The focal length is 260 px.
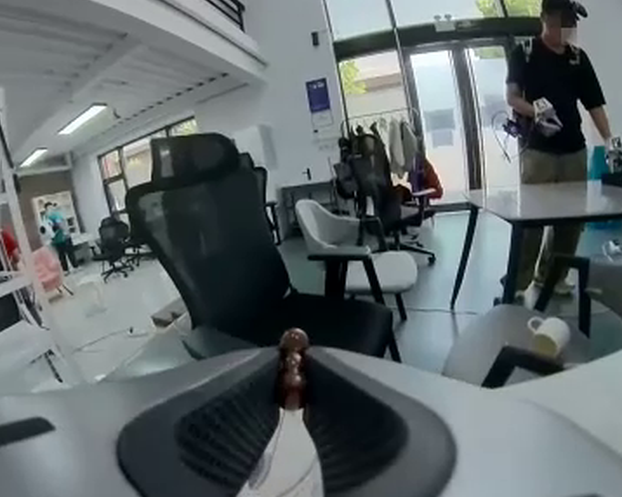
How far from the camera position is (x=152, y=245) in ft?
2.238

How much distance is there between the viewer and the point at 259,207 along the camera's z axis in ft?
3.305

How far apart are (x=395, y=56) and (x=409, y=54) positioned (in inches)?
7.76

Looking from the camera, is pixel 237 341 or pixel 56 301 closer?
pixel 237 341

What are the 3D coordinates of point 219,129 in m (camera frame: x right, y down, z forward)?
(-1.468, -1.922, 3.835)

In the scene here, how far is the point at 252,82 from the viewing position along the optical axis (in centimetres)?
338.7

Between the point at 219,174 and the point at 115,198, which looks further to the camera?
the point at 115,198

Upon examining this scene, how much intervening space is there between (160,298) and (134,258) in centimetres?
250.3

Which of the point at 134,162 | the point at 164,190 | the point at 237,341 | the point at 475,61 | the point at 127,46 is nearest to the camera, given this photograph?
the point at 237,341

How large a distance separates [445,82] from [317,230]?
3359mm

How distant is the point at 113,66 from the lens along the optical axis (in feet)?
6.246

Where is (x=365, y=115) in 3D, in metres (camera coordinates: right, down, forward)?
(0.798, -1.863, 3.416)

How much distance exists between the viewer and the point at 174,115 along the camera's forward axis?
3.945 metres

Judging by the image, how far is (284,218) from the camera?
12.930 ft

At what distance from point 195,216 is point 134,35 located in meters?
2.160

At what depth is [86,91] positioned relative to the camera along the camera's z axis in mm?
2169

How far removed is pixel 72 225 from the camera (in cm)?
486.4
